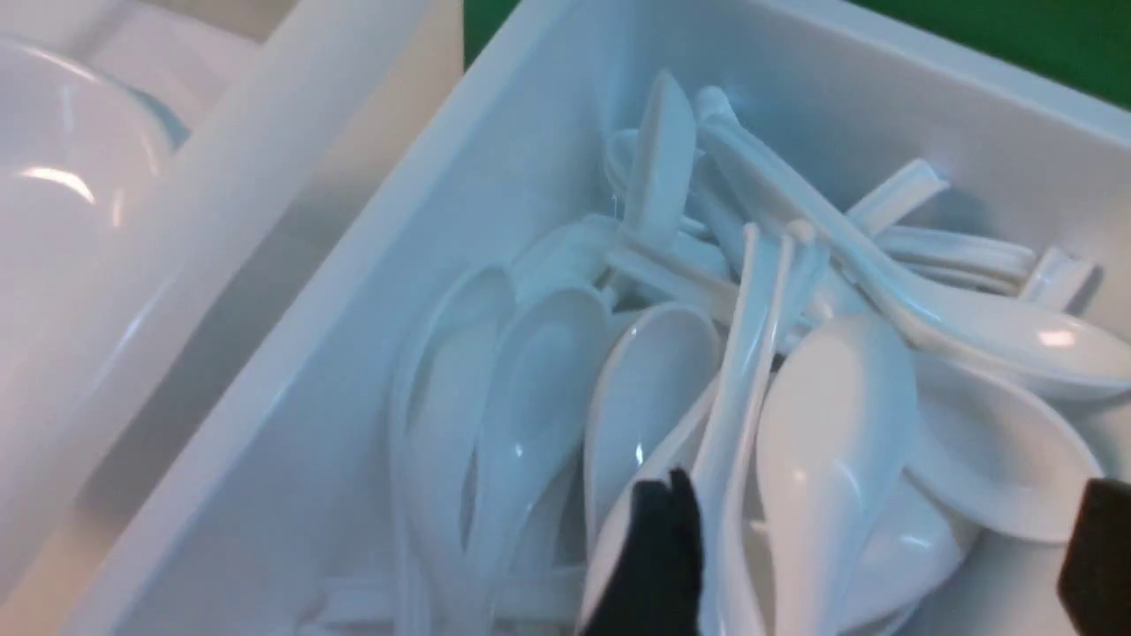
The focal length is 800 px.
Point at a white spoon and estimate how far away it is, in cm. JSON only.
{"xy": [838, 413], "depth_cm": 19.8}
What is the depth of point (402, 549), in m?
0.238
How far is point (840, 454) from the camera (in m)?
0.192
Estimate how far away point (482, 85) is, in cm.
22.6
